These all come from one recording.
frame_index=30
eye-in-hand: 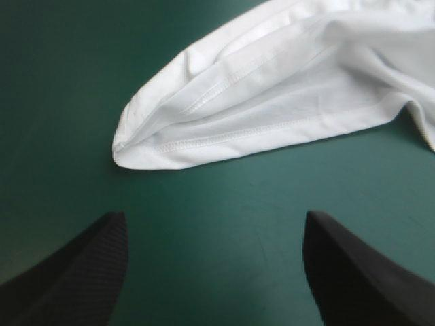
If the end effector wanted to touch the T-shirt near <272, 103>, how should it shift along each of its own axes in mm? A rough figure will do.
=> right by 42 / up by 15 / forward by 140
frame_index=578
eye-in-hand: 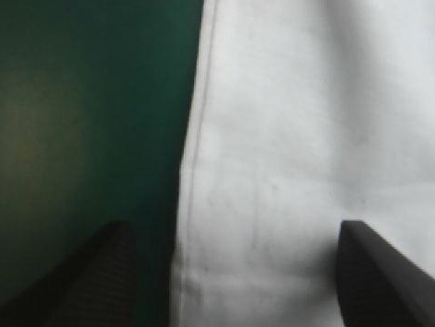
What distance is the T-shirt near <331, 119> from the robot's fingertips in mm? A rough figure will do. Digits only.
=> 46
